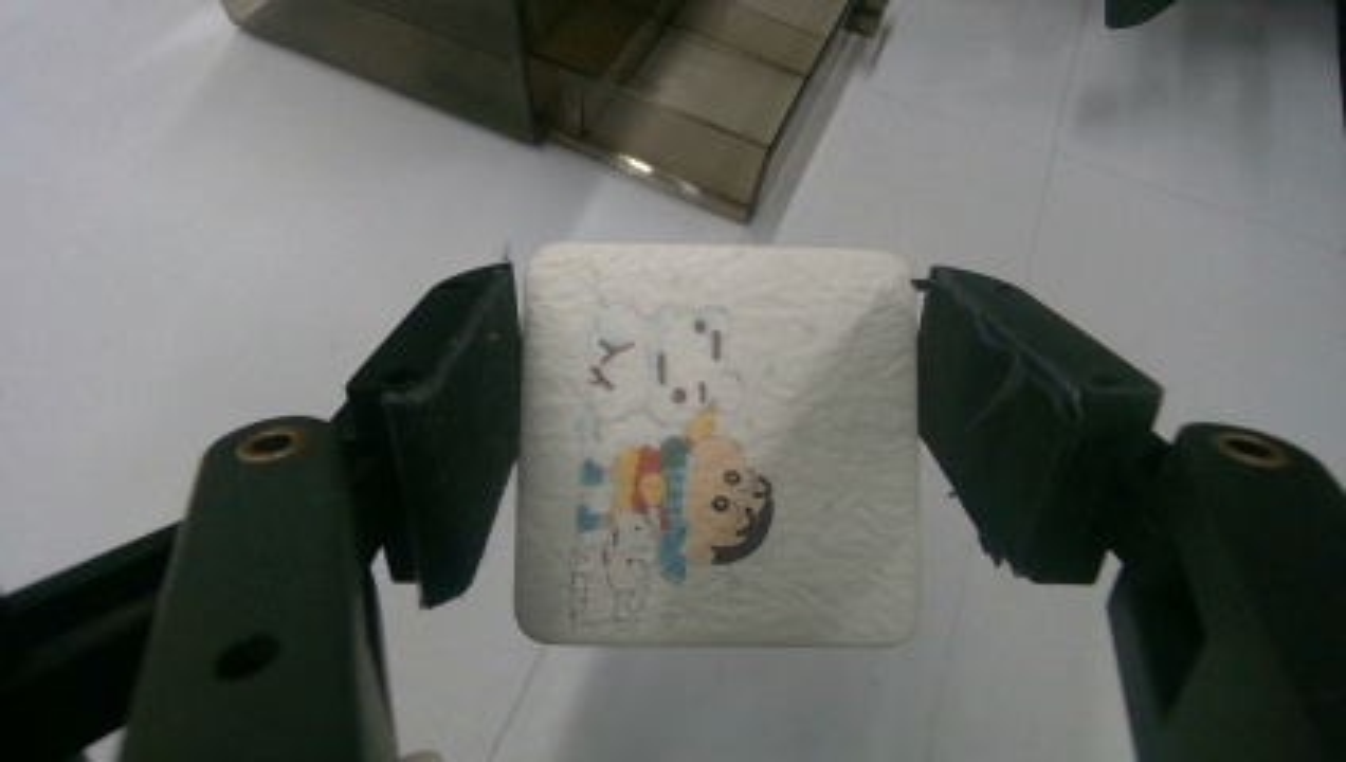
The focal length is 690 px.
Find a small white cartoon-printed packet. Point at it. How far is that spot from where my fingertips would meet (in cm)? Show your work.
Where the fingertips would meet: at (703, 351), depth ≈ 10.8 cm
Small white cartoon-printed packet: at (722, 531), depth ≈ 8.8 cm
Forward = object depth − fingertip depth = 8.8 − 10.8 = -2.0 cm
Right of the fingertips ≈ 0.1 cm
Down from the fingertips ≈ 2.4 cm
Straight-line distance = √(forward² + right² + down²) = √((-2.0)² + 0.1² + 2.4²) = 3.1 cm
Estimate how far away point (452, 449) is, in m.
0.073
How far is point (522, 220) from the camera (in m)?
0.227
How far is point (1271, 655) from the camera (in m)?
0.046
